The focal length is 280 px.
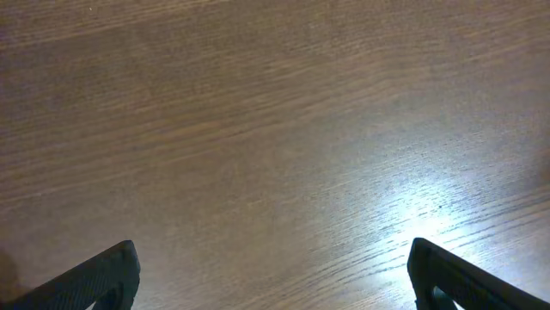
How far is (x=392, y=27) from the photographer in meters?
0.237

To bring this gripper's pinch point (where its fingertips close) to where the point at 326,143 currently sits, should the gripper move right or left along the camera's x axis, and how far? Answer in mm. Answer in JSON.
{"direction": "right", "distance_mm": 44}

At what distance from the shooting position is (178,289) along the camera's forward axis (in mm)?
231

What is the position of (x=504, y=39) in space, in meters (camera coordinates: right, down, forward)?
(0.214, -0.109, 0.259)

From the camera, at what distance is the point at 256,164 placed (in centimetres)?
23.0

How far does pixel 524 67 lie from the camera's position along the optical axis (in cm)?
26.7

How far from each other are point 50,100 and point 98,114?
0.106 feet

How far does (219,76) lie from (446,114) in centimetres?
20.8

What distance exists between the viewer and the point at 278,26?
0.219m

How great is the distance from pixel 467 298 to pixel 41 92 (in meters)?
0.260

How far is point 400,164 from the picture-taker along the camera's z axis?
255mm

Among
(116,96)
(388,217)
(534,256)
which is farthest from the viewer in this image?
(534,256)

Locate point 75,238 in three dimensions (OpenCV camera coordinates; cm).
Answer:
(-15.3, 6.4, 21.1)

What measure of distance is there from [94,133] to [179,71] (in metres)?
0.077

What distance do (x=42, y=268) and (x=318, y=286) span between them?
224mm

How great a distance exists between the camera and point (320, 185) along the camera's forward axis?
0.243 metres

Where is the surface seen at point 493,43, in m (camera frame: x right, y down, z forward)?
(0.204, -0.104, 0.258)

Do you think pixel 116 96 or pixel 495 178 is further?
pixel 495 178

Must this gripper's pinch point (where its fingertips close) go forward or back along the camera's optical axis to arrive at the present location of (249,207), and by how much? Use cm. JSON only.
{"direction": "forward", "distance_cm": 13.8}

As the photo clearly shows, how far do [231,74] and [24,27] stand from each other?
0.464 feet

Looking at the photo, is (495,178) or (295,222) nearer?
(295,222)

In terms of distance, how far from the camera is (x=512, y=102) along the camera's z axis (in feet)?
0.885

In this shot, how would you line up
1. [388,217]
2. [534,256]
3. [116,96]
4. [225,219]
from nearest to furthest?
[116,96] → [225,219] → [388,217] → [534,256]

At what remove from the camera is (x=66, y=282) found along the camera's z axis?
0.214 ft

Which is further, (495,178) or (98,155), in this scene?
(495,178)

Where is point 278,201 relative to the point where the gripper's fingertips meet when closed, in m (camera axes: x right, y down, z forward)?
(0.003, 0.005, 0.142)

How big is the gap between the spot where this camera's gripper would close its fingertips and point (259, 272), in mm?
163
